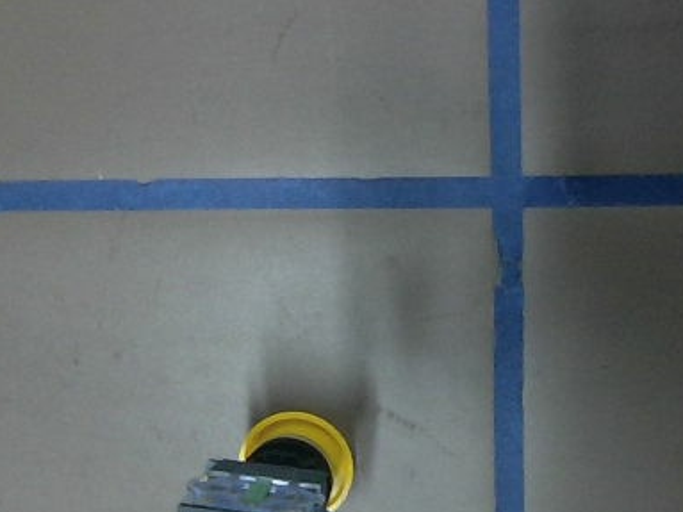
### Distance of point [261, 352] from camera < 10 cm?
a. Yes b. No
b

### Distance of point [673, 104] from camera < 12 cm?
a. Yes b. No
b

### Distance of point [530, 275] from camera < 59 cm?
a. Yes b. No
a

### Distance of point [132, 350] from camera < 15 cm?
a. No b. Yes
a

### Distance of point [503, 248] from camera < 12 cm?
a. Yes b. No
b

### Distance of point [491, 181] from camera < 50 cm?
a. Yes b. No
a

